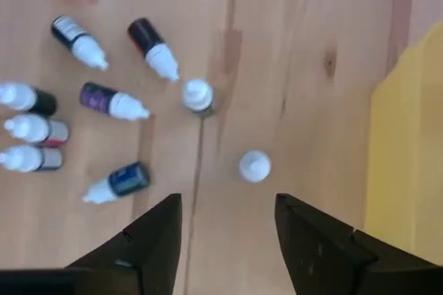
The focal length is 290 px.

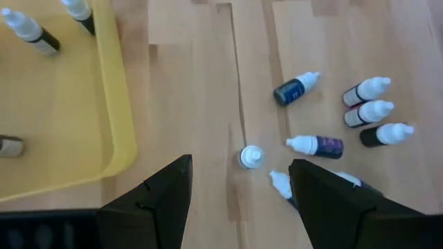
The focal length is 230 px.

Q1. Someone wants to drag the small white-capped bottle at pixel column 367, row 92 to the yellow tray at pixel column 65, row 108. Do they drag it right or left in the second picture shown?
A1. left

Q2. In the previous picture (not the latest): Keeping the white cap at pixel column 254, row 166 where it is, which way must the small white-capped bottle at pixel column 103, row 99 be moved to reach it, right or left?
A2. right

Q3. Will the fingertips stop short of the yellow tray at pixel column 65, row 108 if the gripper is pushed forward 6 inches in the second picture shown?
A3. No

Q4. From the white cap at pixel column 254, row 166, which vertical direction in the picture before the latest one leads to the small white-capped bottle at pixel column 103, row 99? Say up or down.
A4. up

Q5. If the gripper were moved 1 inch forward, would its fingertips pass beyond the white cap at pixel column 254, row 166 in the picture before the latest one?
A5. No

